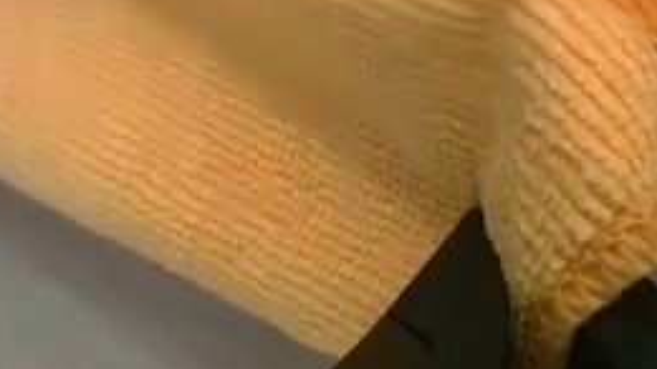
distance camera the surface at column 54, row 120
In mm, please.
About 141 millimetres from the camera.

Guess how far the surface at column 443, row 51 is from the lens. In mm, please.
Maybe 101 millimetres.

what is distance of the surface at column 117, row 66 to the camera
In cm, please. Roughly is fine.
The camera is 14 centimetres from the surface at column 117, row 66.

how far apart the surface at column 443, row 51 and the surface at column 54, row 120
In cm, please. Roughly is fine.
It's about 7 centimetres.

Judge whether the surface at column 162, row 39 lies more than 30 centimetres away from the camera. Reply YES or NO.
NO

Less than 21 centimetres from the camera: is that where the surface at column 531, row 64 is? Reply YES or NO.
YES

